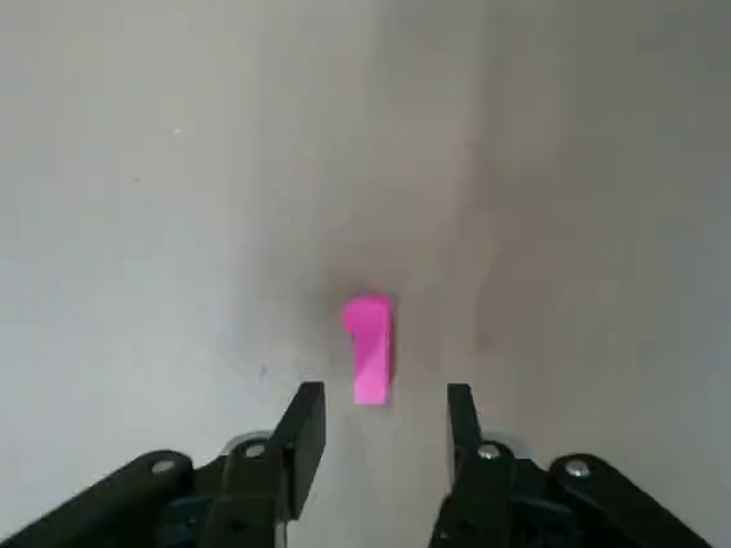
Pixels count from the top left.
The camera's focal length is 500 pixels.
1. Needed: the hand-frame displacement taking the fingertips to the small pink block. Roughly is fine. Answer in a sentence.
Using the gripper's own axes, the move from the fingertips to the small pink block is 0 inches left, 1 inch up and 1 inch forward.
